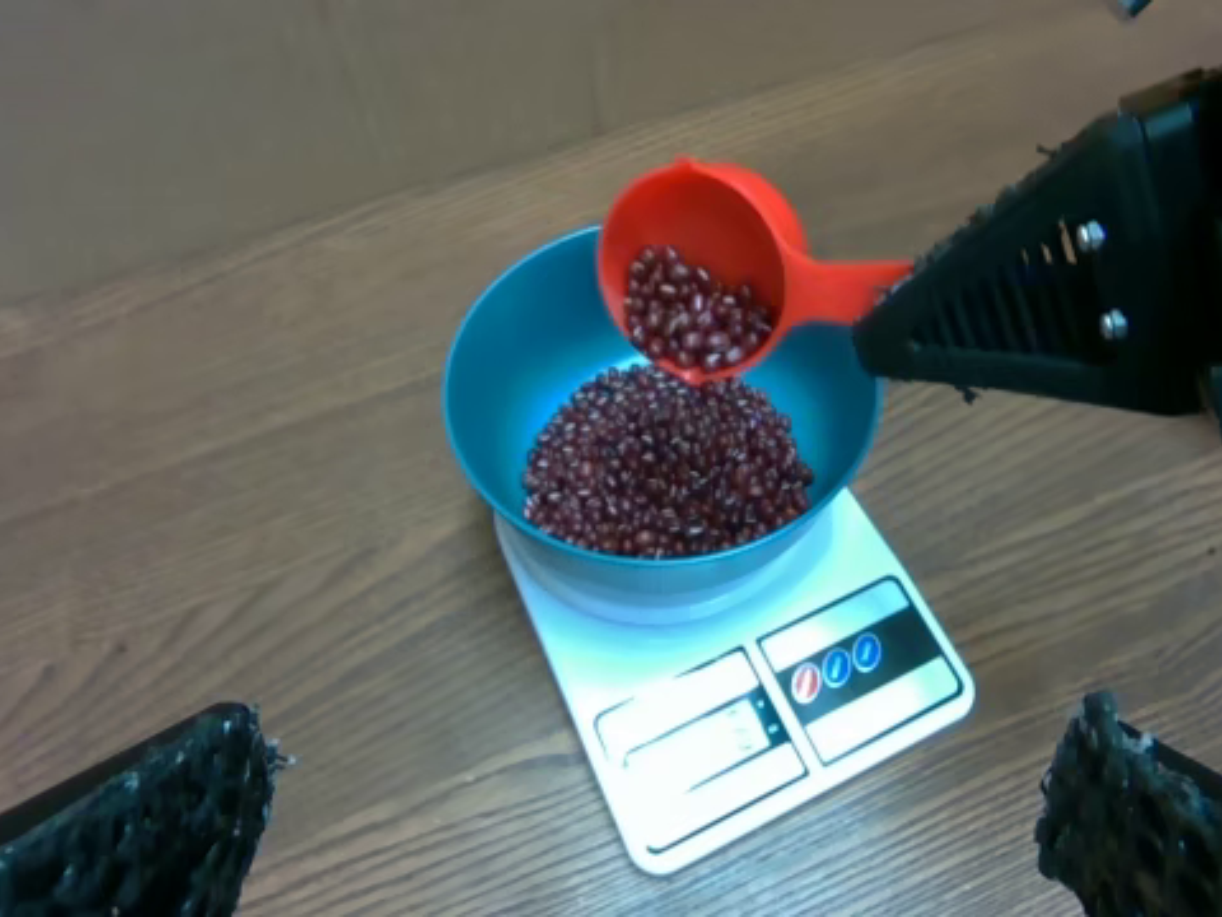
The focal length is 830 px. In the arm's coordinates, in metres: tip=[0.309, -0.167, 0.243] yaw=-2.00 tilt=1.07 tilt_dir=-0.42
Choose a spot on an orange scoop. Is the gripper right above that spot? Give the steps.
Orange scoop: at (706, 207)
Spot straight below the gripper: below the picture
Offset right in the picture ≈ 0.009 m
Offset up in the picture ≈ 0.171 m
Picture right, in the arm's axes = (cos(yaw), sin(yaw)) = (cos(-2.00), sin(-2.00)) = (-0.416, -0.909)
Picture up, in the arm's axes = (-sin(yaw), cos(yaw)) = (0.909, -0.416)
Move = offset right · picture right + offset up · picture up = 0.009 · (-0.416, -0.909) + 0.171 · (0.909, -0.416) = (0.152, -0.079) m
New position = tip + move = (0.309, -0.167) + (0.152, -0.079) = (0.461, -0.246) m
Length of the move = √(0.152² + (-0.079)²) = 0.171 m
Lined up (within 0.02 m)? 0.171 ≥ 0.02, so no
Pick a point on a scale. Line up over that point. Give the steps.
Scale: at (739, 704)
Spot straight below the gripper: below the picture
Offset right in the picture ≈ 0.023 m
Offset up in the picture ≈ 0.083 m
Picture right, in the arm's axes = (cos(yaw), sin(yaw)) = (cos(-2.00), sin(-2.00)) = (-0.416, -0.909)
Picture up, in the arm's axes = (-sin(yaw), cos(yaw)) = (0.909, -0.416)
Move = offset right · picture right + offset up · picture up = 0.023 · (-0.416, -0.909) + 0.083 · (0.909, -0.416) = (0.066, -0.055) m
New position = tip + move = (0.309, -0.167) + (0.066, -0.055) = (0.375, -0.222) m
Length of the move = √(0.066² + (-0.055)²) = 0.086 m
Lined up before moving (within 0.02 m)? 0.086 ≥ 0.02, so no
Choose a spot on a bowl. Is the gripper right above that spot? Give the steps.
Bowl: at (535, 340)
Spot straight below the gripper: below the picture
Offset right in the picture ≈ -0.063 m
Offset up in the picture ≈ 0.226 m
Picture right, in the arm's axes = (cos(yaw), sin(yaw)) = (cos(-2.00), sin(-2.00)) = (-0.416, -0.909)
Picture up, in the arm's axes = (-sin(yaw), cos(yaw)) = (0.909, -0.416)
Move = offset right · picture right + offset up · picture up = -0.063 · (-0.416, -0.909) + 0.226 · (0.909, -0.416) = (0.232, -0.037) m
New position = tip + move = (0.309, -0.167) + (0.232, -0.037) = (0.541, -0.204) m
Length of the move = √(0.232² + (-0.037)²) = 0.235 m
Lined up (within 0.02 m)? 0.235 ≥ 0.02, so no
